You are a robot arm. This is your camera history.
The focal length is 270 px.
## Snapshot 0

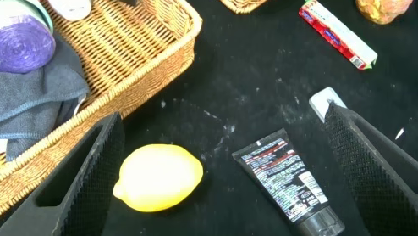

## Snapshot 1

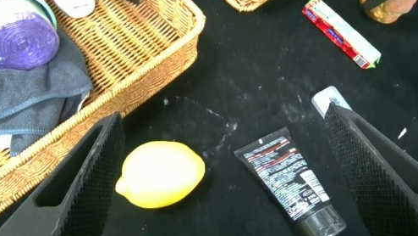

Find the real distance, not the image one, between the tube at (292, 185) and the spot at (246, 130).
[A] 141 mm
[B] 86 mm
[B] 86 mm
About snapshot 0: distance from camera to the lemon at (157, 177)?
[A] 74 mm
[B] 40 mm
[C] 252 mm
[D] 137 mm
[C] 252 mm
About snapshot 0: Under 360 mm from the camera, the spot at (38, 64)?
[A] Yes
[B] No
[A] Yes
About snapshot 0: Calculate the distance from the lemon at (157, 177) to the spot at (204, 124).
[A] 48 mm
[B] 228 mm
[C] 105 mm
[C] 105 mm
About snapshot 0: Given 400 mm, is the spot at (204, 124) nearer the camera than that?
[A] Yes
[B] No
[A] Yes
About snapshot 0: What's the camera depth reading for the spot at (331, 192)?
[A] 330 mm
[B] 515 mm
[A] 330 mm
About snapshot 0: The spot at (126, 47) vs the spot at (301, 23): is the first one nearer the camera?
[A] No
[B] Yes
[B] Yes
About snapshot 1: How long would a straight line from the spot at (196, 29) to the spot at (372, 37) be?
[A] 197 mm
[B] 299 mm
[B] 299 mm
